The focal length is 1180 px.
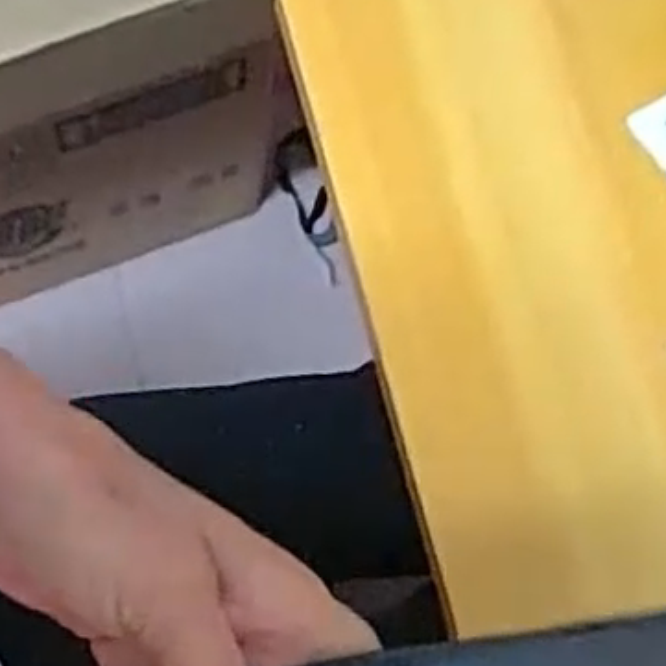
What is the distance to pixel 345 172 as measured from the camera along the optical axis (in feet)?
1.55

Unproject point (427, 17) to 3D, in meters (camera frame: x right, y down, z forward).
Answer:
(0.036, -0.123, 0.486)

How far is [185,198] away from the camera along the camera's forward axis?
3.100 feet

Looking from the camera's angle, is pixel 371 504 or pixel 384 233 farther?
pixel 371 504

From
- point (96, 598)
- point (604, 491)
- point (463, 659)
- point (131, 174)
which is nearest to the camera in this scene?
point (96, 598)

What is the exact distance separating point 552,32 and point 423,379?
0.15 meters

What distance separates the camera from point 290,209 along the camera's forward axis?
102.8cm

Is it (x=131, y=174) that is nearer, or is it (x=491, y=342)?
(x=491, y=342)

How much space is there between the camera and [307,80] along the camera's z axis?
1.571 ft

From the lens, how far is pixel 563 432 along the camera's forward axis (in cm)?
44.6

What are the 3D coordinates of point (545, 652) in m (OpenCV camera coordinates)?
(0.056, 0.085, 0.314)

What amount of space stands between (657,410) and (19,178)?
49.7 centimetres

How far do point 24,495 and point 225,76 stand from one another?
576mm

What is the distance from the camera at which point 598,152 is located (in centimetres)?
48.2

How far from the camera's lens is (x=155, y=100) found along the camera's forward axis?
31.54 inches

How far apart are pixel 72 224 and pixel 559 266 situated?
51.0cm

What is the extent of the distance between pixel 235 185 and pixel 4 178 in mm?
229

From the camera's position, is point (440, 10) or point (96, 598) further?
point (440, 10)

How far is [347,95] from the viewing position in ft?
1.56

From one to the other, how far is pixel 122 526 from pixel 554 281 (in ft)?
0.82

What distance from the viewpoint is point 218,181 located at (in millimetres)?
946

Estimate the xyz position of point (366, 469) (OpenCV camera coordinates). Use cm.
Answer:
(1.5, 6.2, 54.0)

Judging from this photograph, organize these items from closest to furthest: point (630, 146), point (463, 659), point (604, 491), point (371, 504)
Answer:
point (463, 659)
point (604, 491)
point (630, 146)
point (371, 504)
